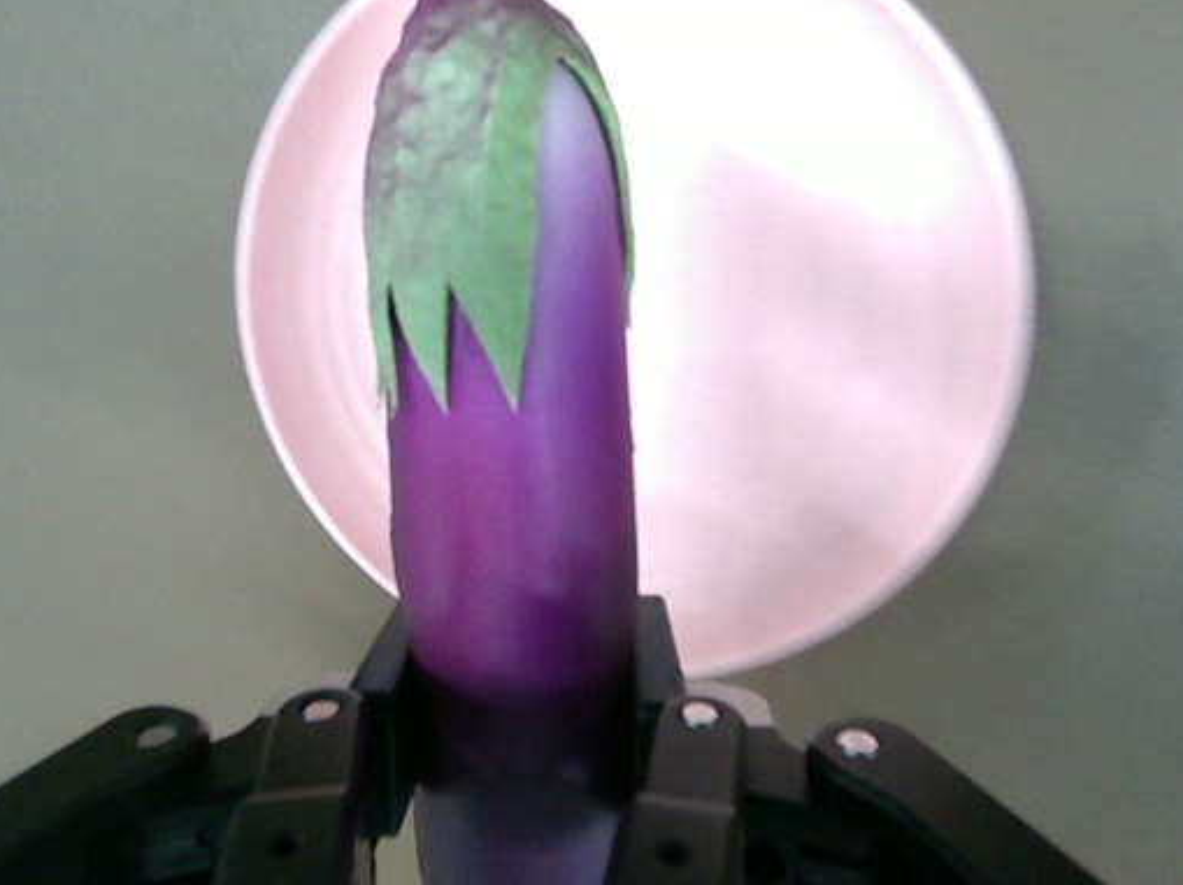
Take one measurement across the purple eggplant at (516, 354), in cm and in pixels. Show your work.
Actual size ≈ 3.3 cm
Opposite edges: (377, 357), (623, 353)
Size in the image = √((623 - 377)² + (357 - 353)²) = 246 px
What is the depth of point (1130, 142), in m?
0.219
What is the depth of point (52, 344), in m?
0.283
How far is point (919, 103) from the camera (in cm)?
20.7
